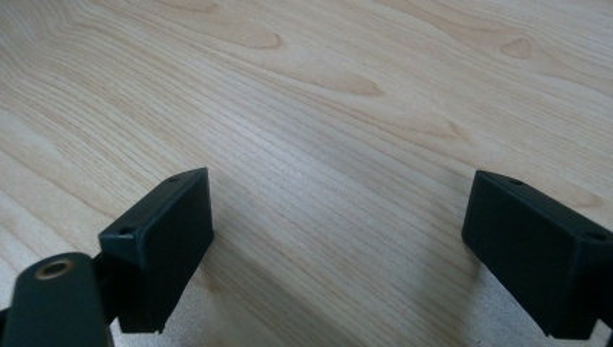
Of the spot at pixel column 71, row 81 and the spot at pixel column 378, row 292, the camera is closer to the spot at pixel column 378, row 292.
Of the spot at pixel column 211, row 46 and the spot at pixel column 77, row 139, the camera is closer to the spot at pixel column 77, row 139.
Of the spot at pixel column 528, row 101 and the spot at pixel column 379, row 206, the camera is closer to the spot at pixel column 379, row 206.
